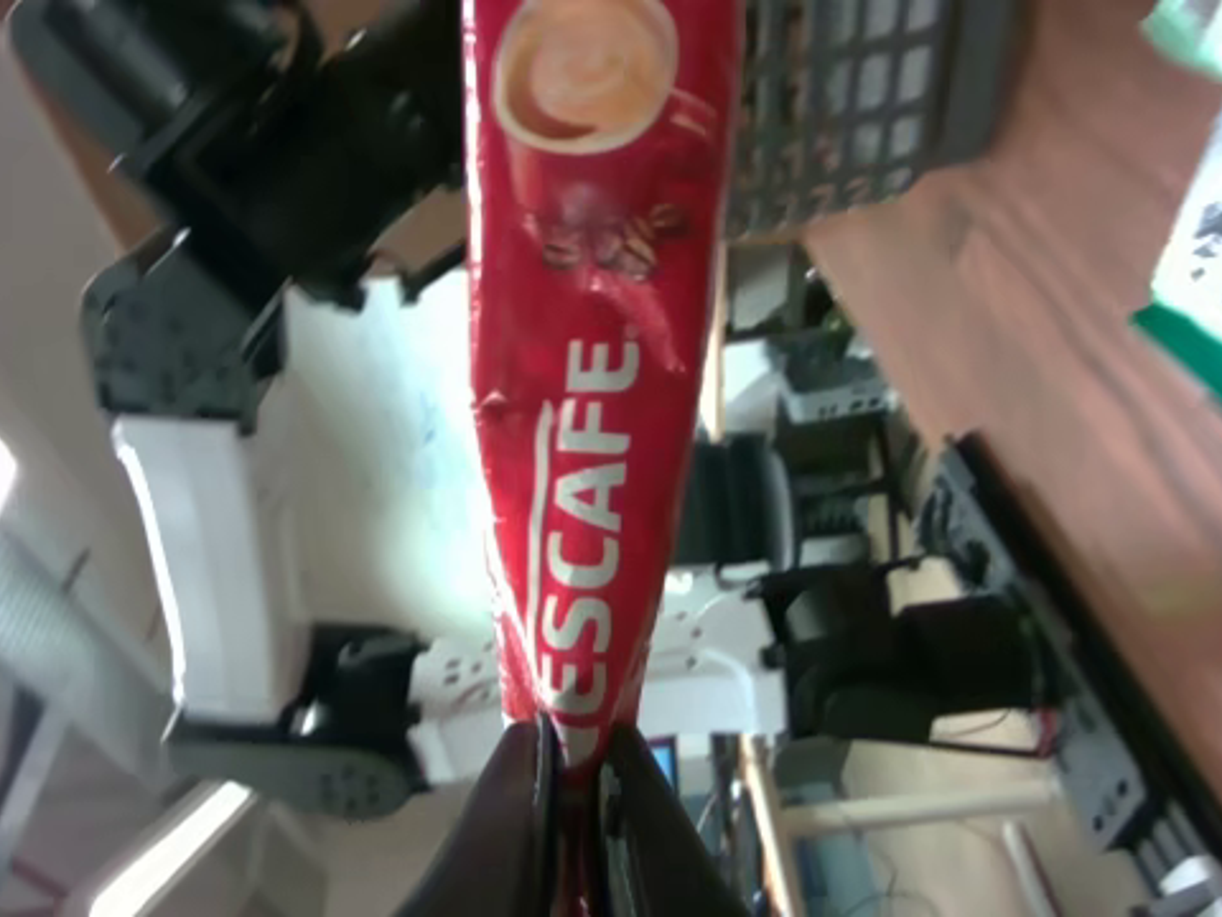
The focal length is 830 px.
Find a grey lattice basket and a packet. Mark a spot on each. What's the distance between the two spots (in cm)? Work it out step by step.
Grey lattice basket: at (874, 77), depth: about 43.7 cm
Packet: at (602, 77), depth: about 6.7 cm
Offset in the image plane: about 23.3 cm
Depth offset = 43.7 - 6.7 = 37.0 cm
Distance = sqrt(offset in the image plane^2 + depth offset^2) = sqrt(23.3^2 + 37.0^2) = 43.7 cm
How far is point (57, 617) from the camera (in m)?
2.661
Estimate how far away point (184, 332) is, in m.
0.285
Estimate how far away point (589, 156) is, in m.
0.068
